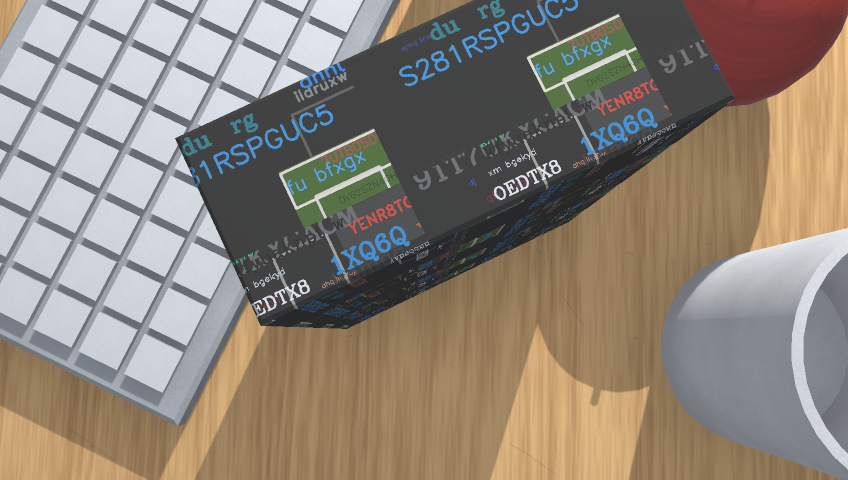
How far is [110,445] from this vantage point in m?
0.31

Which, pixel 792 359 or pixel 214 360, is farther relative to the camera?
pixel 214 360

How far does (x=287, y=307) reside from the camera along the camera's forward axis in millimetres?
145

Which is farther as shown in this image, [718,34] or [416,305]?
[416,305]

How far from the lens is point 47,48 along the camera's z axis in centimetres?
31.0

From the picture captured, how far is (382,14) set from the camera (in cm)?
31.7

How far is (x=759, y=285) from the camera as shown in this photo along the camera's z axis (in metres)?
0.24

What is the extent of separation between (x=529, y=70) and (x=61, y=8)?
0.24 metres

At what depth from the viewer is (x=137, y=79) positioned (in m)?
0.31

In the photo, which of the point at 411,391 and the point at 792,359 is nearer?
the point at 792,359

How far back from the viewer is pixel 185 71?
0.31 metres

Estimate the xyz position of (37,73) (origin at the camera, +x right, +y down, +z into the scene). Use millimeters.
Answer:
(-148, -64, 309)

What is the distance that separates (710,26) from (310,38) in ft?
0.48

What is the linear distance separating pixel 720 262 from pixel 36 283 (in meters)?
0.26

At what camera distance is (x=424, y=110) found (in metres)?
0.15

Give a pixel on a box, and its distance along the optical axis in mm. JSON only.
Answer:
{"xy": [445, 148], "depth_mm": 148}

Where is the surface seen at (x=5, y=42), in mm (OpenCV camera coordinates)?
(-163, -77, 314)

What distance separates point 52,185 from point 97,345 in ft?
0.21
